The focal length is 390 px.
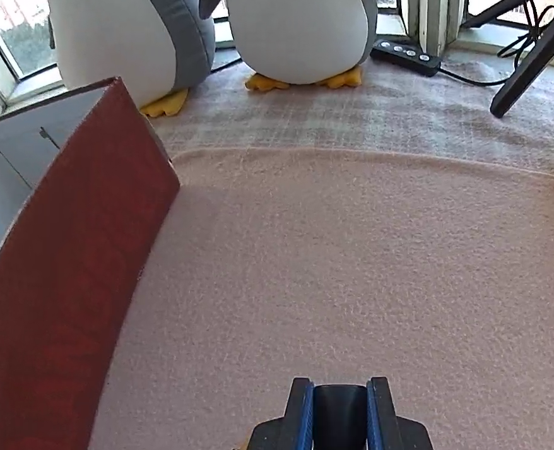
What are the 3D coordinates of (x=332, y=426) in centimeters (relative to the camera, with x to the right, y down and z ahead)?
(1.4, 5.6, 9.8)

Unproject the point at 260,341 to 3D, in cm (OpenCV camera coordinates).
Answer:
(-1.0, 6.2, 20.1)

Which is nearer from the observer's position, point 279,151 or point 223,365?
point 223,365

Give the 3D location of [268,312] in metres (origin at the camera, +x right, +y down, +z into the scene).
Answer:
(-0.005, 0.048, 0.211)

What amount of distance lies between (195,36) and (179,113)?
0.08 metres

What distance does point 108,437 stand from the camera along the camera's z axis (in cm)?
18.6

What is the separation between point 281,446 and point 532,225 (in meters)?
0.21

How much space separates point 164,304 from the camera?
23.0 centimetres

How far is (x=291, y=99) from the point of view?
1.083 feet

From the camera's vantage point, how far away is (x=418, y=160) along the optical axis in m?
0.25

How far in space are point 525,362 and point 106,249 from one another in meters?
0.24

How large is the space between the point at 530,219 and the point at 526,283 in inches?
1.88

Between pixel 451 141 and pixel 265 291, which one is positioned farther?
pixel 451 141

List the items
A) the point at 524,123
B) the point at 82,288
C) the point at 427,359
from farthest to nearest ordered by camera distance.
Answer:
the point at 524,123, the point at 82,288, the point at 427,359

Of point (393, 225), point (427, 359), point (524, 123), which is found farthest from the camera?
point (524, 123)

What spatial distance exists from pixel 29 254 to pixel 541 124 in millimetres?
358

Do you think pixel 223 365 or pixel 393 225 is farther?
pixel 393 225

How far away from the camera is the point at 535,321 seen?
0.17 metres

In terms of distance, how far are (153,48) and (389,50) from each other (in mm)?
218

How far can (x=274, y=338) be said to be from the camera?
200mm

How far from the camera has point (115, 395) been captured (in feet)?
0.66

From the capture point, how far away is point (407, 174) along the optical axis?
24.9cm

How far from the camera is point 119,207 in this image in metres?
0.23
